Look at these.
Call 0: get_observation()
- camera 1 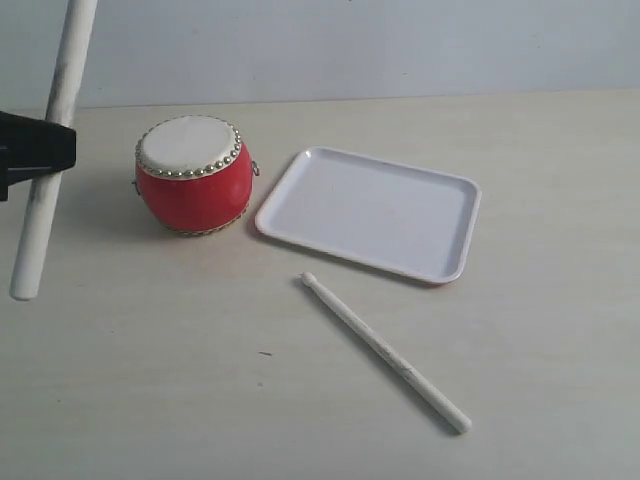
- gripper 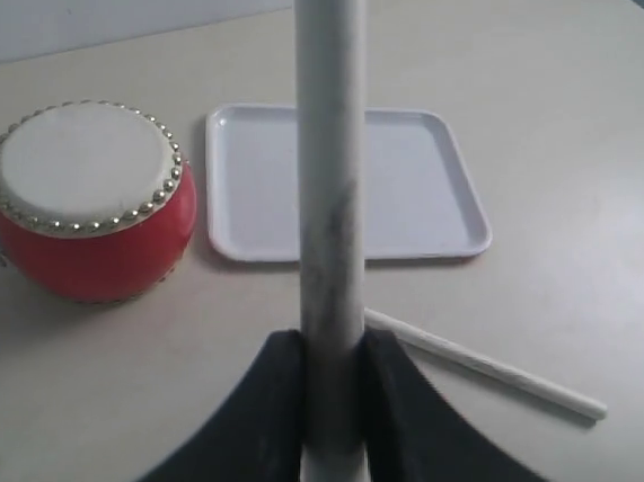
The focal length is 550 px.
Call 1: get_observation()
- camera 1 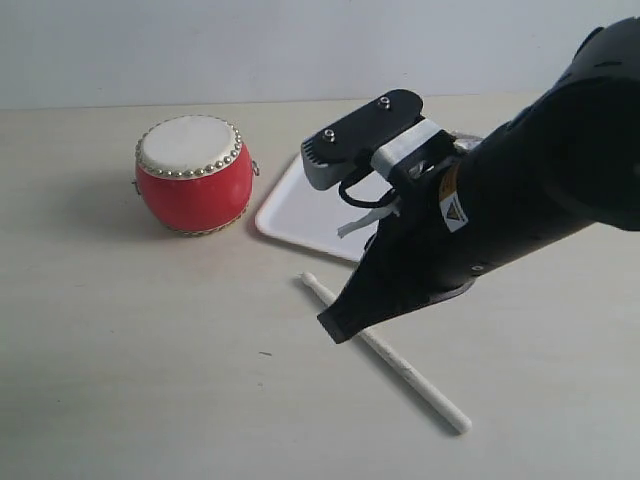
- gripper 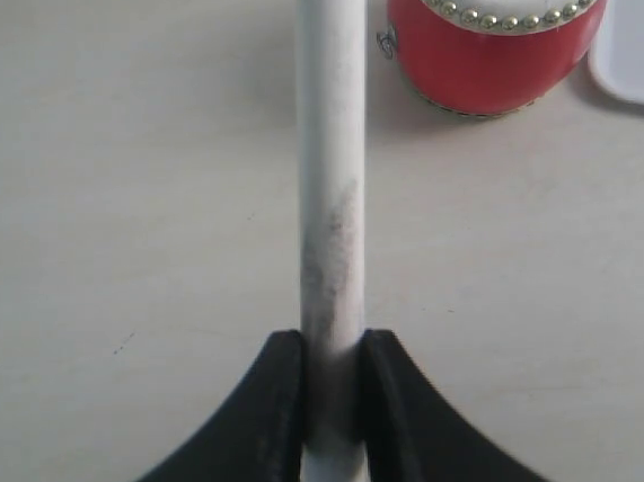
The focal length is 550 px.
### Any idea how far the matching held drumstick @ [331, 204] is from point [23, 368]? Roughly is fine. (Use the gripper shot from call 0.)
36 centimetres

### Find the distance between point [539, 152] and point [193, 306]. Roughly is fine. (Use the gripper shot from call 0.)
40 centimetres

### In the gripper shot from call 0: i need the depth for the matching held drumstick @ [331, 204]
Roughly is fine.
10 centimetres

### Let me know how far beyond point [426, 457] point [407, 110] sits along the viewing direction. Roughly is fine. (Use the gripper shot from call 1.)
33 centimetres

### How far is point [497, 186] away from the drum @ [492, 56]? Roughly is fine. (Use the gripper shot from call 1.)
9 centimetres

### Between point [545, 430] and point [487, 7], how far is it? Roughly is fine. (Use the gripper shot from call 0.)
58 centimetres

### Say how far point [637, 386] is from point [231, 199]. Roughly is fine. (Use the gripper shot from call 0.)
37 centimetres

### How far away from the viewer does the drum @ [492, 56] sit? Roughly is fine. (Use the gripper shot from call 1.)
33 centimetres

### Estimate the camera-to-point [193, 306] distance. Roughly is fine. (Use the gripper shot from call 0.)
43 centimetres

